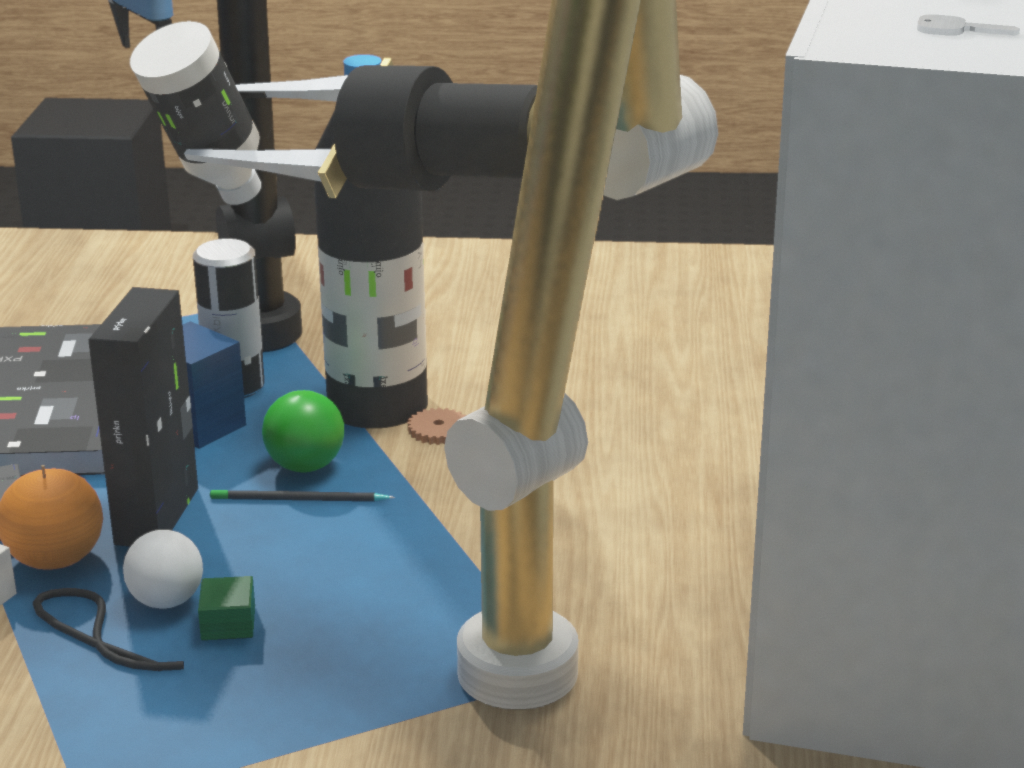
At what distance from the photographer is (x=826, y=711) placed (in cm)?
121.4

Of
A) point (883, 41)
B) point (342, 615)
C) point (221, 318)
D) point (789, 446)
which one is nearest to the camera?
point (883, 41)

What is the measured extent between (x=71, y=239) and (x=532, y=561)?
3.027 feet

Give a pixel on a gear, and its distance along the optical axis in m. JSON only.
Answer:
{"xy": [432, 425], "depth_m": 1.603}

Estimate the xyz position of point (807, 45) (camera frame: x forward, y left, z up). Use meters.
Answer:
(1.044, -0.163, 0.187)

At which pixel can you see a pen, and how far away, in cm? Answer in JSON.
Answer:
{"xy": [297, 495], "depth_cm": 150.6}

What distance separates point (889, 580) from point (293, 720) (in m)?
0.404

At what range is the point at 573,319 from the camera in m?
1.143

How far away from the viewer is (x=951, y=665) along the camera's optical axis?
117.4cm

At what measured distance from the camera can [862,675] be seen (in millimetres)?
1194

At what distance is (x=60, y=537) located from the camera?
4.548ft

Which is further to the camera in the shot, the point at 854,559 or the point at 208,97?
the point at 208,97

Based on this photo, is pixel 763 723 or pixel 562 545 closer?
pixel 763 723

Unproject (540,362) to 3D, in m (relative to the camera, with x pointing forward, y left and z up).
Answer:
(1.150, -0.017, 0.013)

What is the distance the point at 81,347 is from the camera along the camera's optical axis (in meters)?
1.702

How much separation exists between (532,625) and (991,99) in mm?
466

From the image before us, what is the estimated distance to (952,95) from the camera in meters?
1.011

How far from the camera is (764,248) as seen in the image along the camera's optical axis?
1.946 metres

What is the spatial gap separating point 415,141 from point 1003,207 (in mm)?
386
